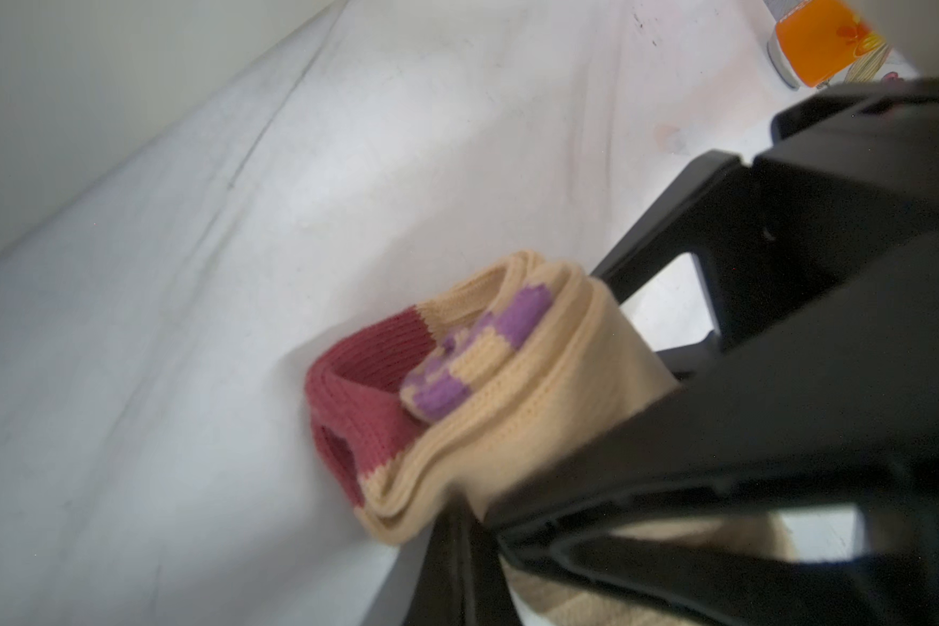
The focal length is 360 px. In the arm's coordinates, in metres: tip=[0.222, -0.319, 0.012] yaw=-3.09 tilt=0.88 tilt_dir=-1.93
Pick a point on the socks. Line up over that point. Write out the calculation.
Socks: at (481, 400)
Spot straight below the gripper: (459, 520)
Error right in the image ≈ -0.011 m (measured parallel to the ground, though from here the point appears right of the landing spot)
Error up in the image ≈ 0.026 m
Image right, in the arm's axes = (cos(yaw), sin(yaw)) = (cos(-3.09), sin(-3.09)) = (-0.999, -0.052)
Image up, in the arm's axes = (-sin(yaw), cos(yaw)) = (0.052, -0.999)
Move = error right × image right + error up × image up = -0.011 × (-0.999, -0.052) + 0.026 × (0.052, -0.999) = (0.012, -0.025) m
Goal = tip + move = (0.222, -0.319) + (0.012, -0.025) = (0.234, -0.344) m
Length of the move = √(0.012² + (-0.025)²) = 0.028 m
Lined up before moving (within 0.02 m)? 0.028 ≥ 0.02, so no
